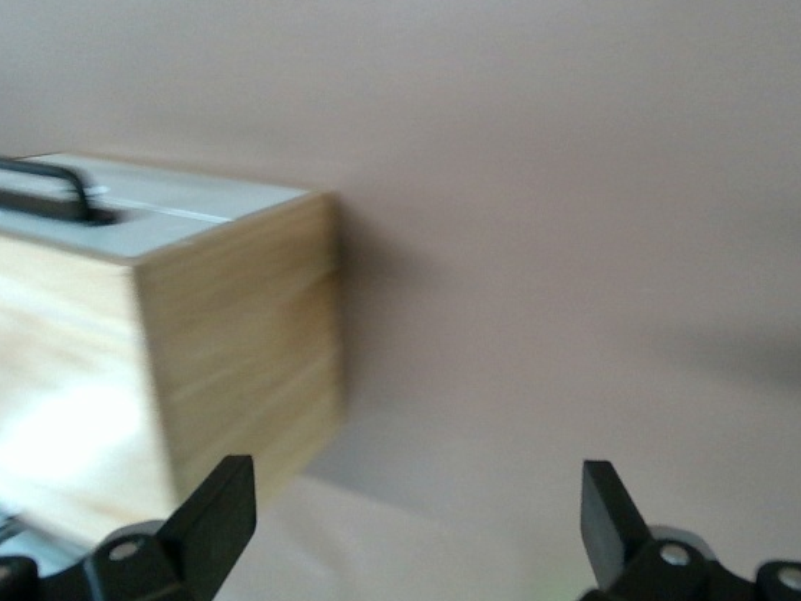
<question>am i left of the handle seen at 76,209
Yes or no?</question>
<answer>No</answer>
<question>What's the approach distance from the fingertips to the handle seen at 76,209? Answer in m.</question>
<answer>0.222</answer>
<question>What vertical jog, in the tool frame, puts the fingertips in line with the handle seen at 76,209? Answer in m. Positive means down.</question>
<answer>-0.075</answer>
